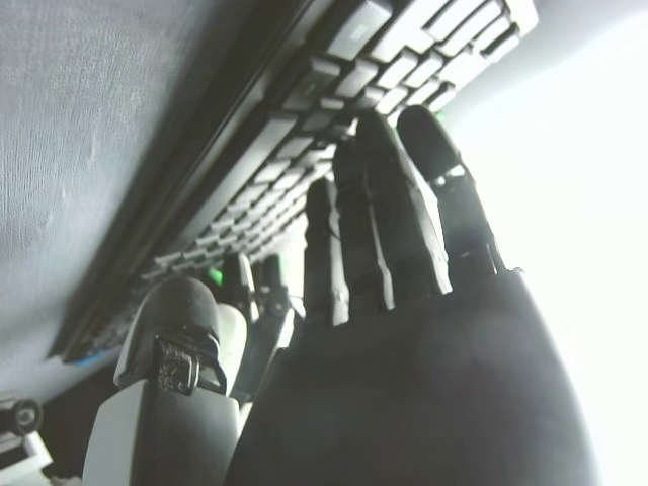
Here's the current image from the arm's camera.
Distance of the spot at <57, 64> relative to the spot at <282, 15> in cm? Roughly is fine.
Approx. 6cm
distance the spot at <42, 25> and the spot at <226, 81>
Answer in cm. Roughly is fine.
Approx. 5cm
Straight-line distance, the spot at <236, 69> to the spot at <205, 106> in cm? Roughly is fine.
Approx. 2cm
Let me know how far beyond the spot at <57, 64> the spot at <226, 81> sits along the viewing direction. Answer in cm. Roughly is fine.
Approx. 4cm
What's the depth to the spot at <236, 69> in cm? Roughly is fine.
Approx. 12cm
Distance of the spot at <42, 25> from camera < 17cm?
Yes
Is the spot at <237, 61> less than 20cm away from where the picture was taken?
Yes
